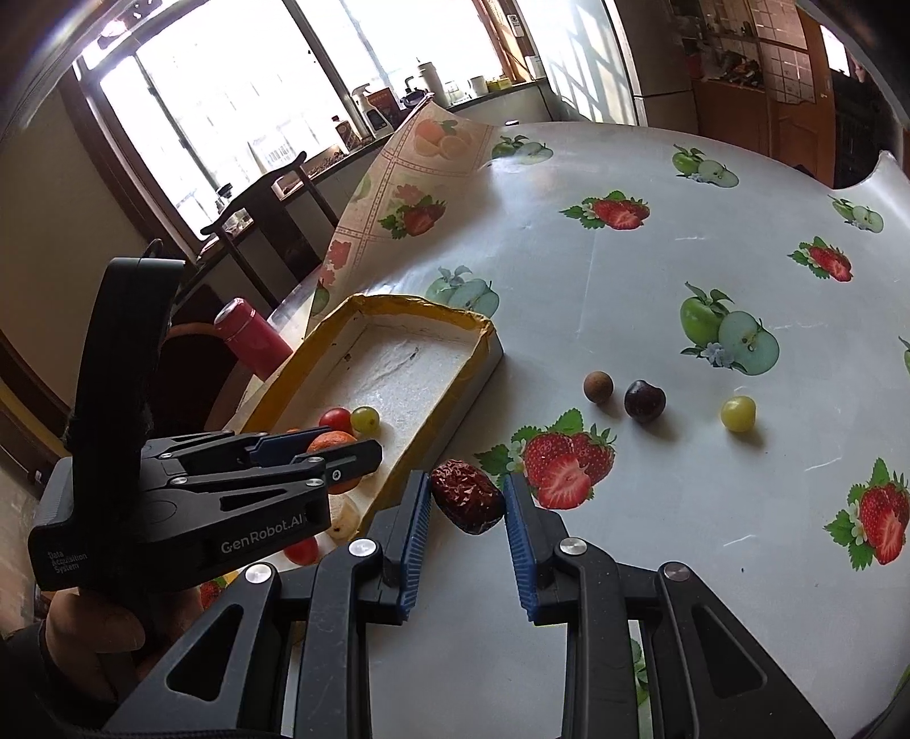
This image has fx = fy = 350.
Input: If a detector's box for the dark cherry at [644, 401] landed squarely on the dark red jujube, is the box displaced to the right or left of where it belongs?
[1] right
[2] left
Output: [2]
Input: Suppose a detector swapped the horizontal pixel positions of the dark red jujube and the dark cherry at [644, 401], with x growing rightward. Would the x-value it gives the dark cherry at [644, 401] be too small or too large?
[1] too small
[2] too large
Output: [1]
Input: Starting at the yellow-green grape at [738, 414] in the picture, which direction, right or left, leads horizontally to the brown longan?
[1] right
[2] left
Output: [2]
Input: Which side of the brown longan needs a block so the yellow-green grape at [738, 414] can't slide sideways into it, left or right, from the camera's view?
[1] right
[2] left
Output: [1]
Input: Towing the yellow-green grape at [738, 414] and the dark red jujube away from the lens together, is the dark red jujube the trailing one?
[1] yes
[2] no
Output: [1]
